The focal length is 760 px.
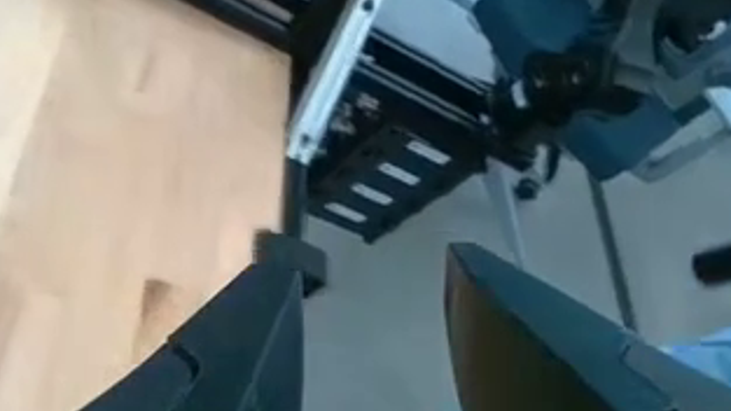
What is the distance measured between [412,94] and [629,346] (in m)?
0.640

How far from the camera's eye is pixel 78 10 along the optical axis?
0.521m

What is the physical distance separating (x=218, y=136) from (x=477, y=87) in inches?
12.61

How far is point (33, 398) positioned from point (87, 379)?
3.1 centimetres

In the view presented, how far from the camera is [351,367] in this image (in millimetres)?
1597

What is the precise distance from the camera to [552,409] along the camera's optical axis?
0.075 m

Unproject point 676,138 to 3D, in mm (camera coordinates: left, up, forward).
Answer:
(-676, 150, 1717)

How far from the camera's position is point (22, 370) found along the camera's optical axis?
0.387 meters

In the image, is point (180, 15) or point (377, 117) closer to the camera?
point (180, 15)

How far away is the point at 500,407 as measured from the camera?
8.8cm

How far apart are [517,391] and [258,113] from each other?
1.726 feet

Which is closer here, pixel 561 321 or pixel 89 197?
pixel 561 321

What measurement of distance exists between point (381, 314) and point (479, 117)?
3.350 ft

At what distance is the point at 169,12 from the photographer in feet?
1.902

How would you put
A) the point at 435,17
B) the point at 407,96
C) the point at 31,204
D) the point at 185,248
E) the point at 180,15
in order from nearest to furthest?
the point at 31,204
the point at 185,248
the point at 180,15
the point at 407,96
the point at 435,17

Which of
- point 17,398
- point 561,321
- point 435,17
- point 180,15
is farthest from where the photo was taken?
point 435,17

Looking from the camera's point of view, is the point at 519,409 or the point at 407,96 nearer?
the point at 519,409

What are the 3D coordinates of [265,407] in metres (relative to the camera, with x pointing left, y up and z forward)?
(0.010, -0.019, 0.072)

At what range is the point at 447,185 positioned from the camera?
2.538 feet

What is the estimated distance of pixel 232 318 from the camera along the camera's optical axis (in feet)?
0.266

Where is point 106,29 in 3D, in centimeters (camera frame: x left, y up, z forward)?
(19.0, 12.9, 53.1)

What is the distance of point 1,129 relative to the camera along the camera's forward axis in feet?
1.447

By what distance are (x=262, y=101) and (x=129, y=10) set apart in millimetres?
125
